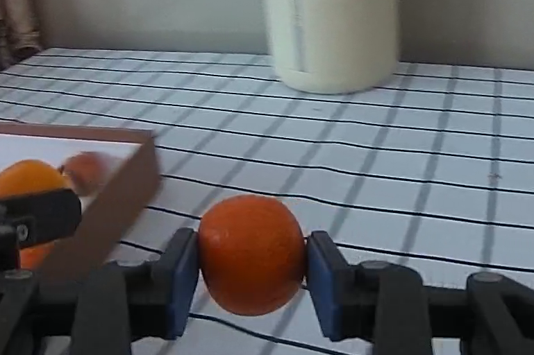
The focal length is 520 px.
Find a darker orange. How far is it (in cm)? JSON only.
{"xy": [252, 254], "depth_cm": 12.7}
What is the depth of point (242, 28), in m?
0.677
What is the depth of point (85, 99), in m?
0.569
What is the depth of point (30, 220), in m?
0.162
